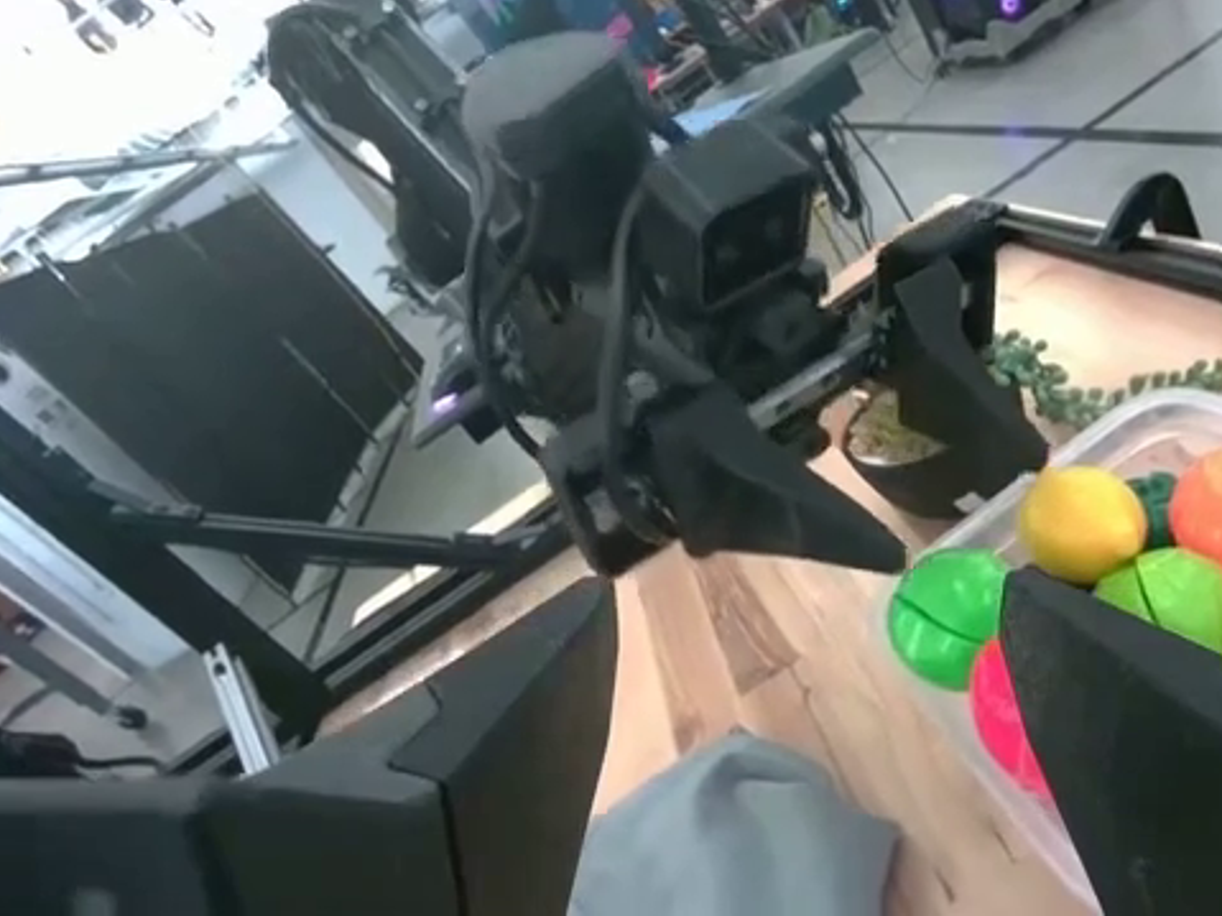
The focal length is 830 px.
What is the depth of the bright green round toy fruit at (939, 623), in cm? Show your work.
Physical size ≈ 4.7 cm
Edge pixels: (915, 672), (976, 549)
Size in the image = √((976 − 915)² + (672 − 549)²) = 137 px
Distance = focal length × physical size / size in the image = 830 × 4.7 / 137 = 28.5 cm
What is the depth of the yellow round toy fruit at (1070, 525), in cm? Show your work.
Physical size ≈ 4.4 cm
Edge pixels: (1019, 525), (1146, 525)
Size in the image = 1146 − 1019 = 127 px
Distance = focal length × physical size / size in the image = 830 × 4.4 / 127 = 28.8 cm
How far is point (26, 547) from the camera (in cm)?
378.2
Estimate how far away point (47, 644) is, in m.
3.867
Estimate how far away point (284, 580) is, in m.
3.655
